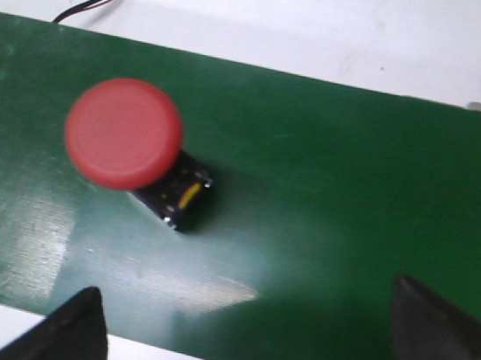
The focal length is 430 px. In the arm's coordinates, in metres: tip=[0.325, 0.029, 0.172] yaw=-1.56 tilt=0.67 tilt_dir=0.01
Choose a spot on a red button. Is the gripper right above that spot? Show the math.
Red button: pixel (124, 124)
Spot straight below the gripper: (253, 324)
Gap right in the image ~ -0.040 m
Gap up in the image ~ 0.061 m
Image right, in the arm's axes = (cos(yaw), sin(yaw)) = (cos(-1.56), sin(-1.56)) = (0.011, -1.000)
Image up, in the arm's axes = (-sin(yaw), cos(yaw)) = (1.000, 0.011)
Move = gap right * image right + gap up * image up = -0.040 * (0.011, -1.000) + 0.061 * (1.000, 0.011) = (0.061, 0.041) m
Goal = tip + move = (0.325, 0.029) + (0.061, 0.041) = (0.386, 0.070) m
Distance to move = sqrt(0.061**2 + 0.041**2) = 0.073 m
Lined up (within 0.02 m)? 0.073 >= 0.02, so no
